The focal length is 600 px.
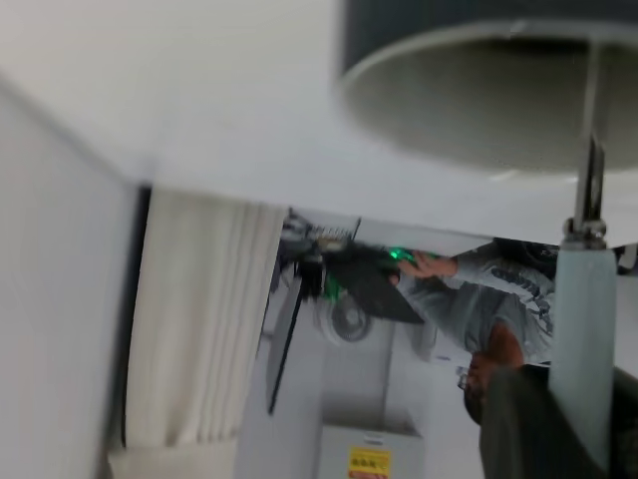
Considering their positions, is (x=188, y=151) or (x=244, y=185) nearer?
(x=188, y=151)

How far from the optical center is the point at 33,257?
55.8 cm

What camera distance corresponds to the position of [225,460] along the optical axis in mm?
852

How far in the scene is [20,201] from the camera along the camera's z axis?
52.0 centimetres

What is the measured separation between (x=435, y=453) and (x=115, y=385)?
2542 millimetres

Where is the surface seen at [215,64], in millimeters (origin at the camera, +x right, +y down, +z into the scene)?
(-57, -105, 354)

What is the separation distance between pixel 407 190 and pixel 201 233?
31.5cm

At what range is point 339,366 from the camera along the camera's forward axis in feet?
10.158

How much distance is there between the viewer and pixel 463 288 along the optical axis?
2164mm

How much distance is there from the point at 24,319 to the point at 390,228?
2.839ft

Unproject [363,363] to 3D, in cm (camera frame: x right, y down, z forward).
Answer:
(25.2, 60.7, 309.7)

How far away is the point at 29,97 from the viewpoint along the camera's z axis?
0.476 meters

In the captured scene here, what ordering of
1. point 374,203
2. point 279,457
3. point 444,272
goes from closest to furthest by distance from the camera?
point 374,203, point 444,272, point 279,457

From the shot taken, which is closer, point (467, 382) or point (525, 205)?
point (525, 205)

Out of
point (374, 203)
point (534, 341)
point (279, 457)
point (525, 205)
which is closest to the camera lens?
point (525, 205)

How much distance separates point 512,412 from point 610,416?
2.4 centimetres

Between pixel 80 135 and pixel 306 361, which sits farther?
pixel 306 361

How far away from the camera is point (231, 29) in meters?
0.307

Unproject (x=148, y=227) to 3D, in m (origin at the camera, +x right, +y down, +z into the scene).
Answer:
(-0.216, -0.023, 0.793)

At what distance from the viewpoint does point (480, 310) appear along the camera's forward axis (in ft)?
6.823

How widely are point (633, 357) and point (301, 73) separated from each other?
3137 millimetres

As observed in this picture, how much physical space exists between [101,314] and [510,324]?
1558 millimetres

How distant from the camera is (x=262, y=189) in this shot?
691 mm
